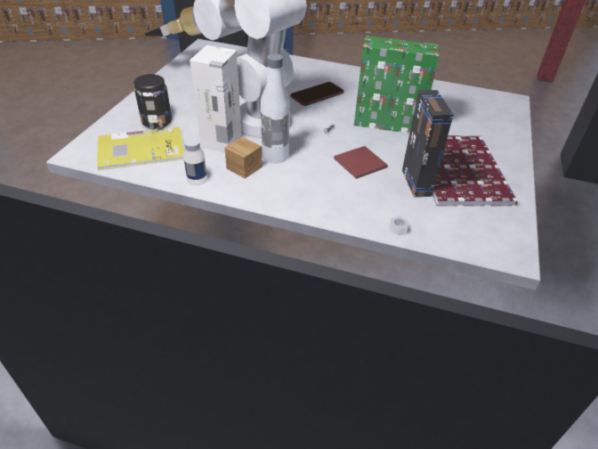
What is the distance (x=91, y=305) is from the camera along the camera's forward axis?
31.43 inches

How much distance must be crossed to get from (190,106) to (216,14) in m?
0.24

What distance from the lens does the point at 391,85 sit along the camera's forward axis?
3.690 feet

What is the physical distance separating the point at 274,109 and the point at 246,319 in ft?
1.57

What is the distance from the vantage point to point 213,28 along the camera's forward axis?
3.836 ft

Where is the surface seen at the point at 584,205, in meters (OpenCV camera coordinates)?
(1.258, -0.084, 2.137)

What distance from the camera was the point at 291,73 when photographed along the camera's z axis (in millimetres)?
1121

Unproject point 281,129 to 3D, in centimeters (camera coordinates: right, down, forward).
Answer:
(-3.6, -19.9, 103.4)

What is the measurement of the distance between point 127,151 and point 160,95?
0.497 feet

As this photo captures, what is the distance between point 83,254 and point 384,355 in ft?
1.46

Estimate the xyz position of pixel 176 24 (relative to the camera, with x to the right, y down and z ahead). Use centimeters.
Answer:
(-30.6, -50.0, 123.6)

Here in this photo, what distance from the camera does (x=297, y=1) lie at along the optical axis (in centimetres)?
98.6

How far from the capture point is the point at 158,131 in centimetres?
115.2

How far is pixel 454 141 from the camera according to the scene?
3.780 ft

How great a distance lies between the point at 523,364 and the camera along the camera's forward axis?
569 millimetres

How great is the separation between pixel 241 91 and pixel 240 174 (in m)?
0.21

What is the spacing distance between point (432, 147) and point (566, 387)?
1.636 ft

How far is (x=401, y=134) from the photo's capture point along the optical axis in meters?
1.19
